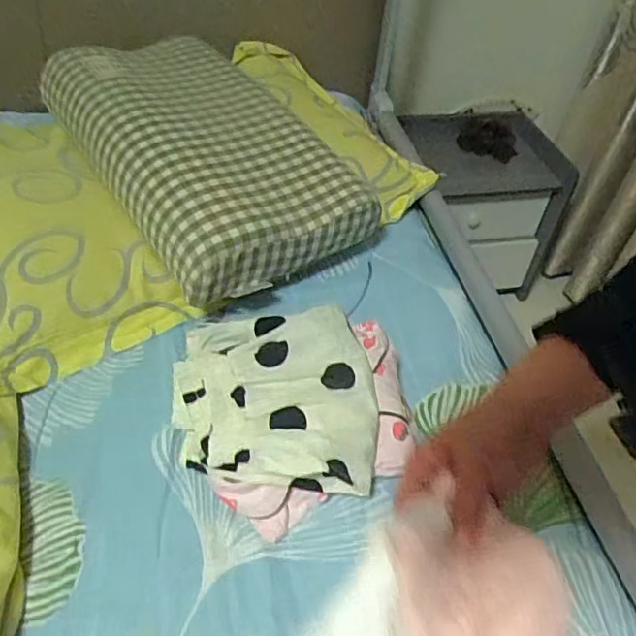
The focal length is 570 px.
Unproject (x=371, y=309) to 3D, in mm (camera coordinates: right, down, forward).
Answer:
(72, -11, 766)

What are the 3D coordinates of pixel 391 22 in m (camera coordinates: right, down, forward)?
(0.130, -0.526, 1.015)

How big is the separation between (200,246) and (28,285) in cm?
20.9

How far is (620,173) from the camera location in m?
1.212

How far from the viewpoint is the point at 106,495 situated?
0.571 m

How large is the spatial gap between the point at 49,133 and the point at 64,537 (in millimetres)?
630

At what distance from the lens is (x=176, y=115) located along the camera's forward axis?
783mm

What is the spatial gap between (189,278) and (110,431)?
19.0 centimetres

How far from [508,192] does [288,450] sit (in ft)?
3.144

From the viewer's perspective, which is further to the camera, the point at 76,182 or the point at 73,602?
the point at 76,182

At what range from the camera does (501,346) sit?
0.940 m

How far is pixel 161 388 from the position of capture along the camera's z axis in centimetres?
66.7

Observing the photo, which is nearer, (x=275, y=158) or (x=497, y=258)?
(x=275, y=158)

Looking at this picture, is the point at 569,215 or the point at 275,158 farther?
the point at 569,215

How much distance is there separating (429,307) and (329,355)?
0.225 m

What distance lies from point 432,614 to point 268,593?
0.260 meters

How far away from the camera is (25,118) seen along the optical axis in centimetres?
105.3

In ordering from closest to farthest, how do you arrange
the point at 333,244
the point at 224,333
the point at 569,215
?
the point at 224,333 → the point at 333,244 → the point at 569,215

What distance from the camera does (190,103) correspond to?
81.0 cm

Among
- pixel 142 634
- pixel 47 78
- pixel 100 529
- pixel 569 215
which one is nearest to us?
pixel 142 634

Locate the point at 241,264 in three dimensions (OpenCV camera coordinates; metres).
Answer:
(-0.089, -0.063, 0.666)

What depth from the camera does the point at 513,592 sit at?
1.092 ft

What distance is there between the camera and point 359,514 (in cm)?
56.6
